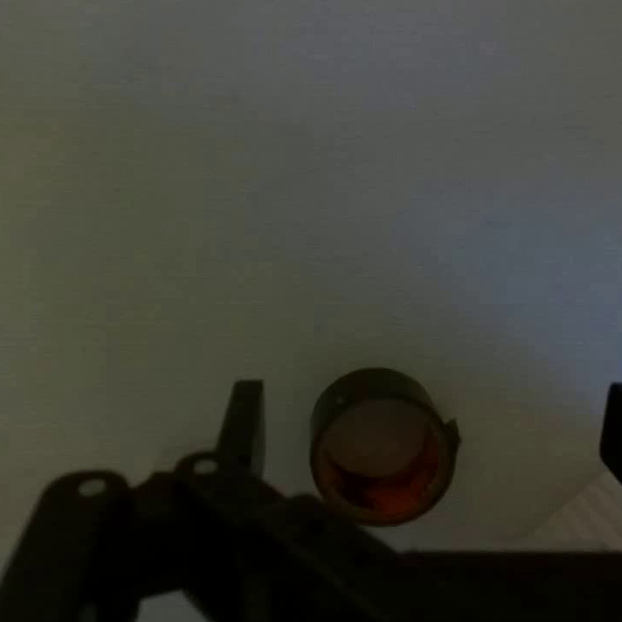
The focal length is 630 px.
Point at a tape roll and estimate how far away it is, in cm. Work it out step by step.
Pixel: (384, 446)
Edge pixels: (384, 369), (384, 524)
Span in the image = 524 − 369 = 155 px
True span ≈ 5.2 cm
Distance = focal length × true span ÷ span in the image = 630 × 5.2 ÷ 155 = 21.1 cm
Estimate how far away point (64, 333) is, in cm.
22.7
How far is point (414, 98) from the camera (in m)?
0.209
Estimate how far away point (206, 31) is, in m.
0.206
